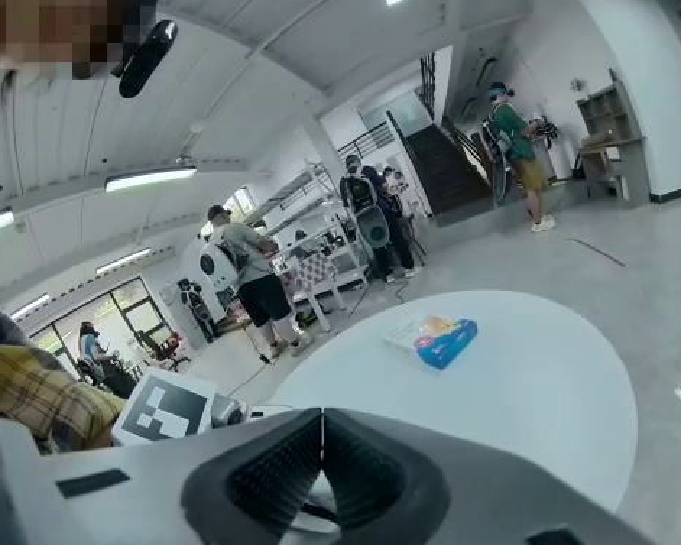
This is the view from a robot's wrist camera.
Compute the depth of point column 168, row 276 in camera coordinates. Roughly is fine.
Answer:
Estimated at 167 in.
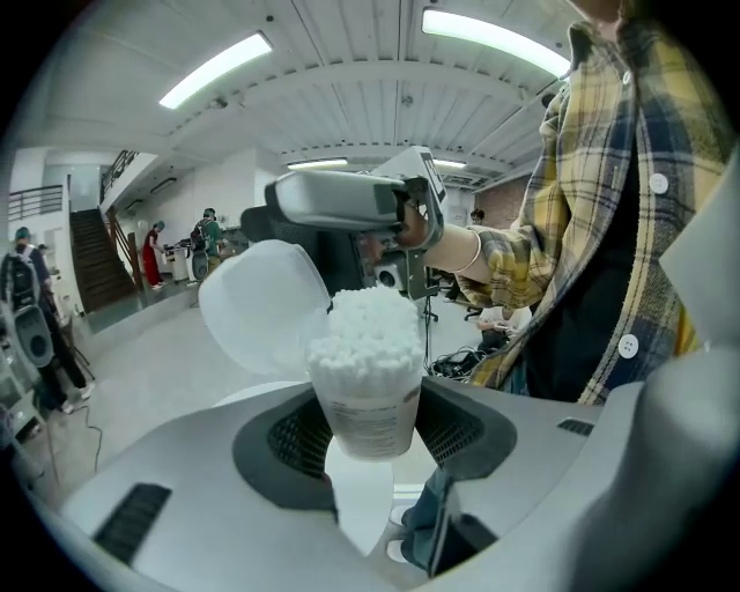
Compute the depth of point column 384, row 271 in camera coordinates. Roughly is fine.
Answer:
Estimated at 7 in.
